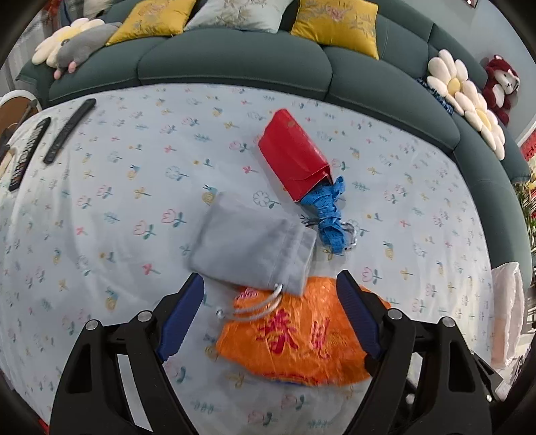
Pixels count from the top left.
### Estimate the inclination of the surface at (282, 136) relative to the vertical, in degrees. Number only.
33

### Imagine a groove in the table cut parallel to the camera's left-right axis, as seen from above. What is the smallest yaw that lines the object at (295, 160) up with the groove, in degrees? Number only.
64

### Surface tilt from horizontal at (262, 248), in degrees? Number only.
25

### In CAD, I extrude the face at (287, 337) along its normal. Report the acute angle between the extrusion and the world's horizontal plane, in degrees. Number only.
86

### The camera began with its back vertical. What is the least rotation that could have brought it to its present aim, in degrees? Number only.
62

